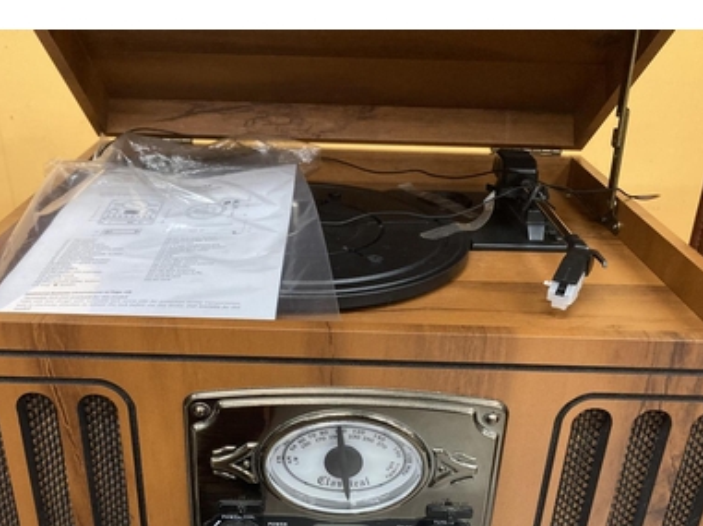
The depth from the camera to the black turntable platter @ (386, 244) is 65 cm.
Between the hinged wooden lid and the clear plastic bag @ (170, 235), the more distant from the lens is the hinged wooden lid.
